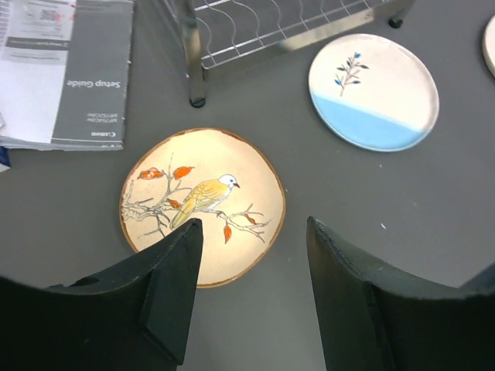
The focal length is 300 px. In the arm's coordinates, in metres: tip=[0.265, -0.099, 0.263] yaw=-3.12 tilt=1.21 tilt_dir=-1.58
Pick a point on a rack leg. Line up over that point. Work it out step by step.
Rack leg: at (189, 32)
Where the gripper would land: (237, 265)
Error right in the image ≈ -0.059 m
Error up in the image ≈ 0.225 m
Image right, in the arm's axes = (cos(yaw), sin(yaw)) = (cos(-3.12), sin(-3.12)) = (-1.000, -0.022)
Image up, in the arm's axes = (-sin(yaw), cos(yaw)) = (0.022, -1.000)
Move = error right * image right + error up * image up = -0.059 * (-1.000, -0.022) + 0.225 * (0.022, -1.000) = (0.064, -0.224) m
New position = tip + move = (0.265, -0.099) + (0.064, -0.224) = (0.329, -0.323) m
Distance to move = sqrt(0.064^2 + (-0.224)^2) = 0.233 m
Lined up already (within 0.02 m)? 0.233 >= 0.02, so no
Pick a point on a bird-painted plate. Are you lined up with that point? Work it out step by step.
Bird-painted plate: at (205, 174)
Where the gripper would land: (237, 265)
Error right in the image ≈ -0.045 m
Error up in the image ≈ 0.118 m
Image right, in the arm's axes = (cos(yaw), sin(yaw)) = (cos(-3.12), sin(-3.12)) = (-1.000, -0.022)
Image up, in the arm's axes = (-sin(yaw), cos(yaw)) = (0.022, -1.000)
Move = error right * image right + error up * image up = -0.045 * (-1.000, -0.022) + 0.118 * (0.022, -1.000) = (0.048, -0.117) m
New position = tip + move = (0.265, -0.099) + (0.048, -0.117) = (0.313, -0.216) m
Distance to move = sqrt(0.048^2 + (-0.117)^2) = 0.126 m
Lined up (within 0.02 m)? 0.126 >= 0.02, so no
